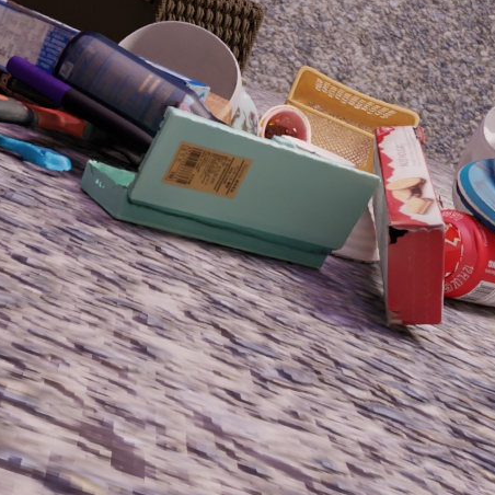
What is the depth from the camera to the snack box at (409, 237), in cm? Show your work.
Edge pixels: (397, 125), (421, 324)
True size parallel to the image plane ≈ 15.7 cm
Size in the image = sqrt((421 - 397)^2 + (324 - 125)^2) = 200 px
Focal length ≈ 1000 px
Depth = focal length * true size / size in the image = 1000 * 15.7 / 200 = 78.5 cm
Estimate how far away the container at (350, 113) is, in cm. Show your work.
Edge pixels: (296, 74), (417, 125)
True size parallel to the image plane ≈ 18.5 cm
Size in the image = sqrt((417 - 296)^2 + (125 - 74)^2) = 131 px
Depth = focal length * true size / size in the image = 1000 * 18.5 / 131 = 141.2 cm
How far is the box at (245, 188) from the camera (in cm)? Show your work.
Edge pixels: (87, 161), (342, 244)
True size parallel to the image plane ≈ 18.9 cm
Size in the image = sqrt((342 - 87)^2 + (244 - 161)^2) = 268 px
Depth = focal length * true size / size in the image = 1000 * 18.9 / 268 = 70.5 cm
